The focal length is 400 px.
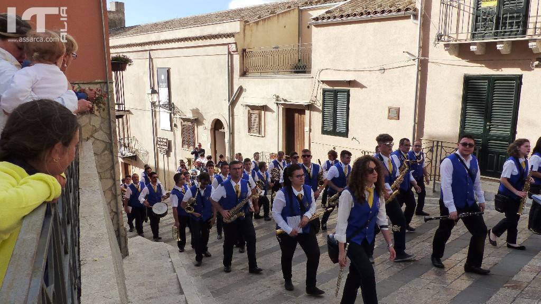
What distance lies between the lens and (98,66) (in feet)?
25.7

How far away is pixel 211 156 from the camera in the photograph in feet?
65.9

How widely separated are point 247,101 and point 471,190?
13288mm

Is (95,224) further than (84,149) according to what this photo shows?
No

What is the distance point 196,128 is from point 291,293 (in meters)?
16.0

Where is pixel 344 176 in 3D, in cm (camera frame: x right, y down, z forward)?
(161, 54, 875)

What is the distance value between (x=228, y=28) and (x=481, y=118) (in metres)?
11.4

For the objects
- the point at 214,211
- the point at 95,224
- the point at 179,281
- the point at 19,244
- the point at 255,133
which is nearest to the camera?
the point at 19,244

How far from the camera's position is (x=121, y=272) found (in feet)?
14.8

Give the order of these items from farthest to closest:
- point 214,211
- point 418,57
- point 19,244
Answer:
point 418,57
point 214,211
point 19,244

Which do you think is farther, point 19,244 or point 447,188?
point 447,188

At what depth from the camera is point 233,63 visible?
18406 millimetres

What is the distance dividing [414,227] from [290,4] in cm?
1520

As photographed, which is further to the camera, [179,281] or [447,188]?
[179,281]

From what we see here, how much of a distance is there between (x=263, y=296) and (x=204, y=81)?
15.5 meters

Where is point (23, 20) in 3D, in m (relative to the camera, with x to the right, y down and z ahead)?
(-2.04, -1.08, 3.35)

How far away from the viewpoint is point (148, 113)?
24.5 metres

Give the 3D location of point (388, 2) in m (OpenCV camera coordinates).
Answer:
(3.90, -4.95, 13.43)

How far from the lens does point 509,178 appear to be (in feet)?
20.4

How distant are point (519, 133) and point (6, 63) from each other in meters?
11.1

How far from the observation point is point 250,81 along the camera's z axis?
17688mm

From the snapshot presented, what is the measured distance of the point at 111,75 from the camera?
8.30 metres

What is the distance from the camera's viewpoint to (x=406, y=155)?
315 inches
